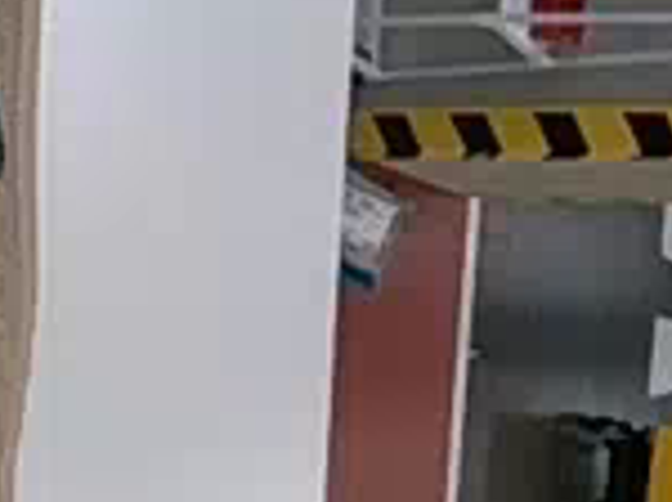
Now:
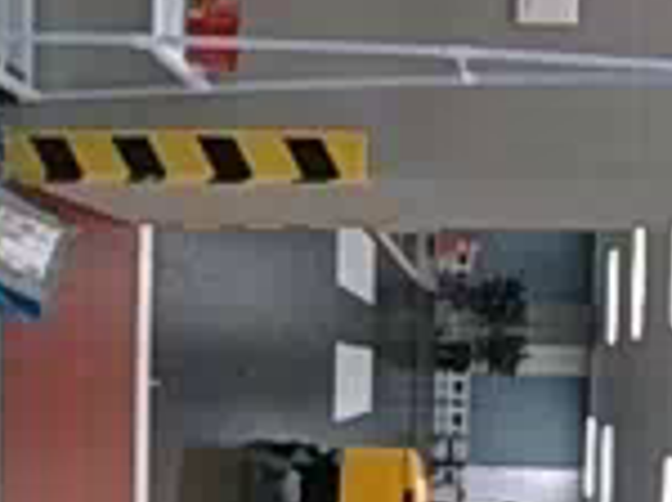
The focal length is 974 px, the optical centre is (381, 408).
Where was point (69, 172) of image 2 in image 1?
[408, 149]
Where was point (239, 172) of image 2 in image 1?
[576, 148]
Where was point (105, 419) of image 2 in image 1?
[424, 387]
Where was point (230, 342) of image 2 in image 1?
[549, 315]
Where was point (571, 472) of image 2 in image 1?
out of view
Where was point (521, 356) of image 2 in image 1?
out of view
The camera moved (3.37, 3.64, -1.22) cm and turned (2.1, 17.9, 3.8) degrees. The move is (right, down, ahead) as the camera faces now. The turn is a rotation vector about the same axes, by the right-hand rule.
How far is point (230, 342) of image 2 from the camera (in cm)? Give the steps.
In image 1: (549, 315)
Lens distortion: small
With the camera's turn undone = (549, 315) rotated by (-2.1, -17.9, -3.8) degrees = (237, 351)
Disparity in y = 351 - 342 = 9 px, too small to triangulate
Estimated depth ~ 411.9 cm
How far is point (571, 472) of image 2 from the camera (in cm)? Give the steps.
In image 1: out of view, so can't triangulate
Estimated depth ~ 1239.2 cm
